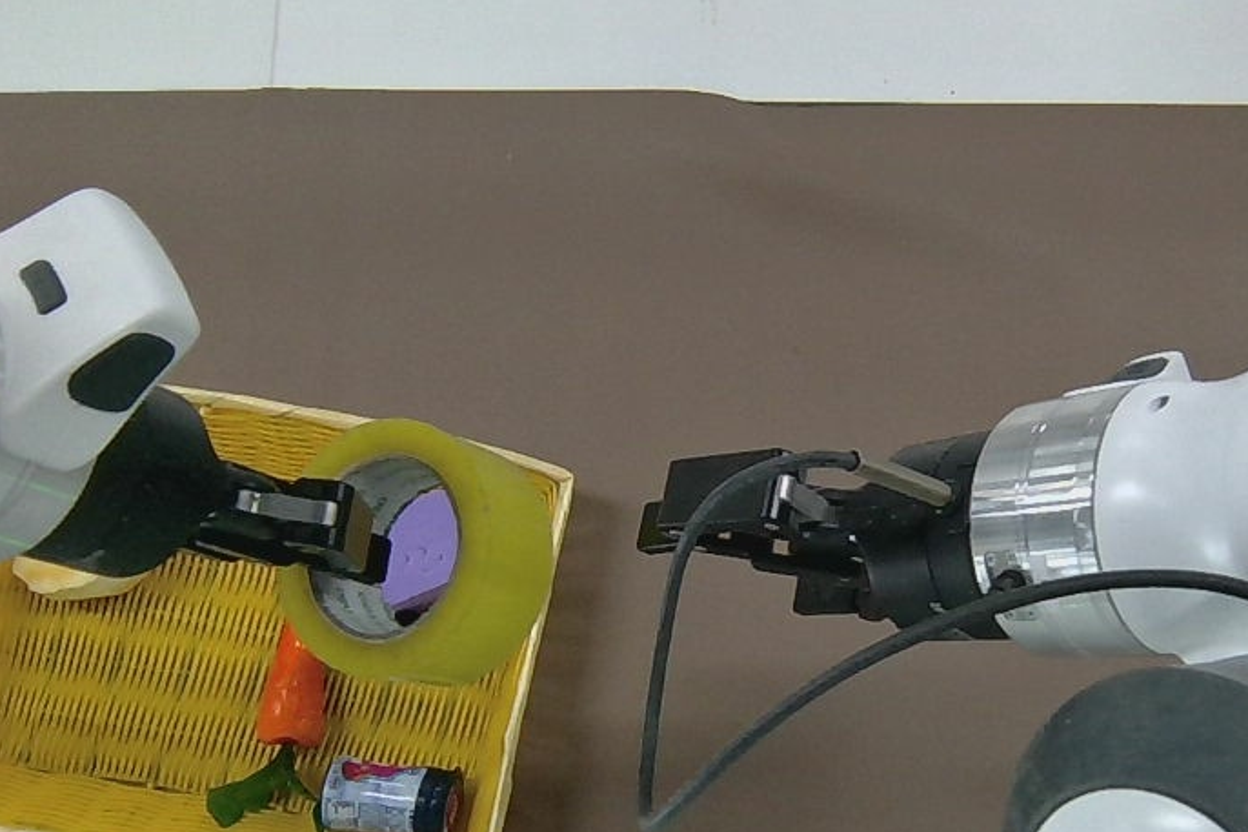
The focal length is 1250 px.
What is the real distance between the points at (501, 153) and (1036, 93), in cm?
40.2
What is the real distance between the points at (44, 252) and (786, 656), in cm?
53.5
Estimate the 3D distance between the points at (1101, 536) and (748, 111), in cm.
65.7
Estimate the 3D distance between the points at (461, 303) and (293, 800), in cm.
36.6
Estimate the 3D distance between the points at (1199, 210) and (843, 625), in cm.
40.8
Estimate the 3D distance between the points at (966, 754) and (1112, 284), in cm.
36.0
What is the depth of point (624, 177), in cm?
92.4
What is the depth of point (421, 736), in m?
0.856
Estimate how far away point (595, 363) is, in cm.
89.8
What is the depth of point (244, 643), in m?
0.857
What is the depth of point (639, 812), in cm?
85.7
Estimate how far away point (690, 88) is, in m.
0.926
